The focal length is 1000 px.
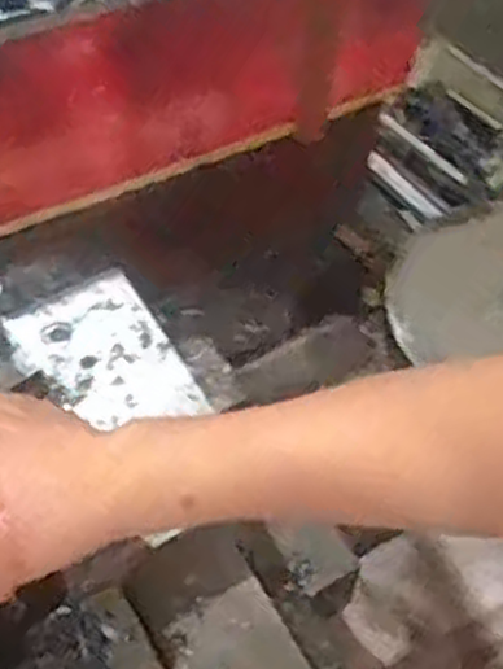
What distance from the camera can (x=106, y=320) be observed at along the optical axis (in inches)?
23.80

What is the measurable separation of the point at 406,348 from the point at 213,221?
263mm

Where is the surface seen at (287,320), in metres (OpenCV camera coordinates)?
(0.031, -0.012, 0.864)

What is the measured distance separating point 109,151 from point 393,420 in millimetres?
346

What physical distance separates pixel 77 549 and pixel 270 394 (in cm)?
27.7

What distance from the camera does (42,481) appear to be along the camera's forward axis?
41.4 cm

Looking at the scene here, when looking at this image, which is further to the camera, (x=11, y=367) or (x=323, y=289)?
(x=323, y=289)

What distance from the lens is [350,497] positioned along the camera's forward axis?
0.391m

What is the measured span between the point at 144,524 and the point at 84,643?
0.166m

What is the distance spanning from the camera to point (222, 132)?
0.705m

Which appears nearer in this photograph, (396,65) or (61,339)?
(61,339)

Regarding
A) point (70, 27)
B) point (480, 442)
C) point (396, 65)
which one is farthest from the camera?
point (396, 65)

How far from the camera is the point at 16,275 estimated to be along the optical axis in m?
0.653

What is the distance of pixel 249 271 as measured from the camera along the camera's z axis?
2.826ft

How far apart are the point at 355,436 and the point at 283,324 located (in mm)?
478

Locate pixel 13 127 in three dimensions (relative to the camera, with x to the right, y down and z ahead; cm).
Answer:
(-14.6, -12.7, 60.5)

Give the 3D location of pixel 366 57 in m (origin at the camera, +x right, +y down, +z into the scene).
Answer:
(0.084, -0.203, 0.726)

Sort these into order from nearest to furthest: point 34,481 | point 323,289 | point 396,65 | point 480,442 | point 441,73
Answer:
point 480,442 < point 34,481 < point 396,65 < point 323,289 < point 441,73

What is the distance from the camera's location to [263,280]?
86.4cm

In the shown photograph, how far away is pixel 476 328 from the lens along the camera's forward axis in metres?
0.669

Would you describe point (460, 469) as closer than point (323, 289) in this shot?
Yes

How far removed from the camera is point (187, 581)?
0.545 metres

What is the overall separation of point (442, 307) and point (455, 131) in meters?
0.370
